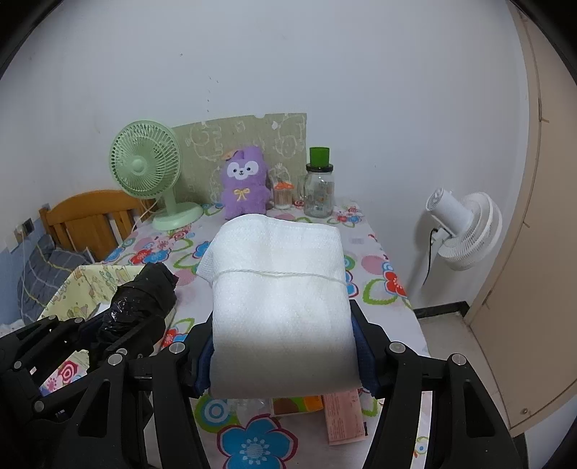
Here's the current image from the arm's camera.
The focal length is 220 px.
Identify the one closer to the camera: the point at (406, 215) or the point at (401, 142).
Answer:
point at (401, 142)
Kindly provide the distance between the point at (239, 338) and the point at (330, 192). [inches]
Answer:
21.1
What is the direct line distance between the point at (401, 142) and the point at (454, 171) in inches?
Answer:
10.4
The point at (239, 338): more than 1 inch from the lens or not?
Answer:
Yes
